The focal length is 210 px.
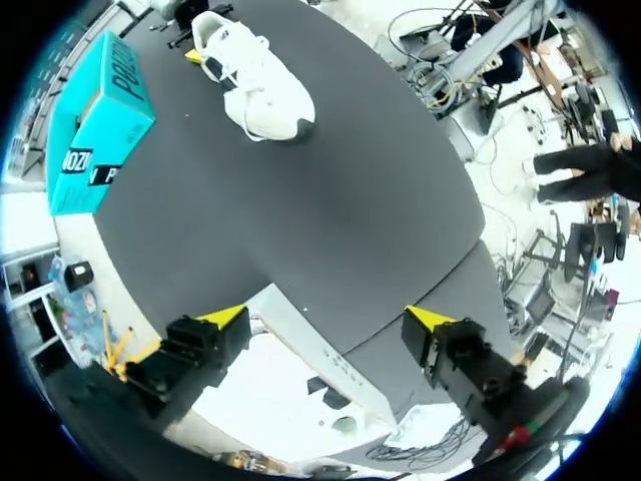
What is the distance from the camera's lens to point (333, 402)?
0.268 meters

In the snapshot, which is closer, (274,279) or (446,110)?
(274,279)

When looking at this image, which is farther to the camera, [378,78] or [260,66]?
[378,78]

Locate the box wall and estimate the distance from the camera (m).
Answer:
[321, 342], 0.304 m

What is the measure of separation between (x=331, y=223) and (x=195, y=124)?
28.9cm

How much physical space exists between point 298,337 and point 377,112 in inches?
14.11

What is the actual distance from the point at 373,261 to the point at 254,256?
18.4 centimetres

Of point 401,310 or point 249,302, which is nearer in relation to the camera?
point 249,302

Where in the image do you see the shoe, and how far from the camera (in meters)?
(255,81), 0.205 meters

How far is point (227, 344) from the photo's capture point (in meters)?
0.078

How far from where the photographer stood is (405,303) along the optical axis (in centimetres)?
33.9

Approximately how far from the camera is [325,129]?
29.4 centimetres

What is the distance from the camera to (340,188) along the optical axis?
0.308 meters

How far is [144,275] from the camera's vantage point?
30.1 cm

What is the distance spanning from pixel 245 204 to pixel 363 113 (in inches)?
9.21

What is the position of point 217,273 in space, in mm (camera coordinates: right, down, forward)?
(-173, 60, 310)

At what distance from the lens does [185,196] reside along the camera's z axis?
0.954 feet

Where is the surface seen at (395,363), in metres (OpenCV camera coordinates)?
(0.144, 0.258, 0.355)

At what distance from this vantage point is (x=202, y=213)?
29.7 centimetres
